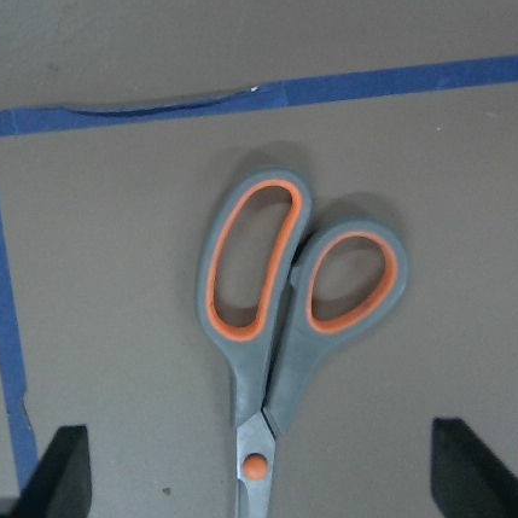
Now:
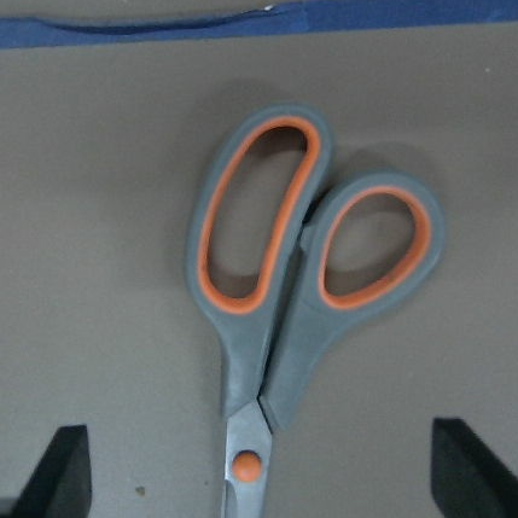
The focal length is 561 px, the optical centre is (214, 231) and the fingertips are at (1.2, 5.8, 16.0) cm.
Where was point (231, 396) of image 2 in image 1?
[239, 408]
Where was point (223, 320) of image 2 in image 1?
[230, 347]
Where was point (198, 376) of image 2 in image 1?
[211, 393]
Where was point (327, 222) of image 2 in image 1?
[311, 263]
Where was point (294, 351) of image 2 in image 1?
[289, 370]
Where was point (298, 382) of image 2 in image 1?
[295, 394]
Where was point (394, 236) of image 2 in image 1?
[367, 269]
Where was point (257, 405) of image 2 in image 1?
[261, 415]
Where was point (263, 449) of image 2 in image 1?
[268, 452]
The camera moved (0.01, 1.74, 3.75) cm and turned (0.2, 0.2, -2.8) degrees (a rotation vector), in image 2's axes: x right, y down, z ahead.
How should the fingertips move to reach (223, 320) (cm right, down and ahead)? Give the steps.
In image 1: (230, 347)
Lens distortion: small
With the camera's turn undone = (230, 347) rotated by (-0.2, -0.2, 2.8) degrees = (222, 350)
Shift in y = 350 - 320 = 30 px
Pixels from centre = 350 - 231 = 119 px
Depth = (focal length · move down - pixels from centre · move ahead) / shift = (561 · 1.74 - 119 · 3.75) / 30 = (976.14 - 446.25) / 30 = 529.89 / 30 = 17.7 cm
Right of the camera = (x - centre x) · depth / focal length = (223 - 214) · 17.7 / 561 = 0.3 cm
Down from the camera = (y - centre y) · depth / focal length = (320 - 231) · 17.7 / 561 = 2.8 cm
Offset = (right, down, depth) - fingertips = (0.3, 2.8, 17.7) - (1.2, 5.8, 16.0) = (-0.9, -3.0, 1.7) cm
Between the fingers? no
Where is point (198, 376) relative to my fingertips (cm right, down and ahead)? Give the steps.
In image 1: (211, 393)
Lens distortion: small
With the camera's turn undone = (211, 393) rotated by (-0.2, -0.2, 2.8) degrees = (201, 395)
Shift in y = 395 - 376 = 19 px
Pixels from centre = 395 - 231 = 164 px
Depth = (focal length · move down - pixels from centre · move ahead) / shift = (561 · 1.74 - 164 · 3.75) / 19 = (976.14 - 615) / 19 = 361.14 / 19 = 19.0 cm
Right of the camera = (x - centre x) · depth / focal length = (198 - 214) · 19.0 / 561 = -0.5 cm
Down from the camera = (y - centre y) · depth / focal length = (376 - 231) · 19.0 / 561 = 4.9 cm
Offset = (right, down, depth) - fingertips = (-0.5, 4.9, 19.0) - (1.2, 5.8, 16.0) = (-1.7, -0.9, 3.0) cm
Between the fingers? no
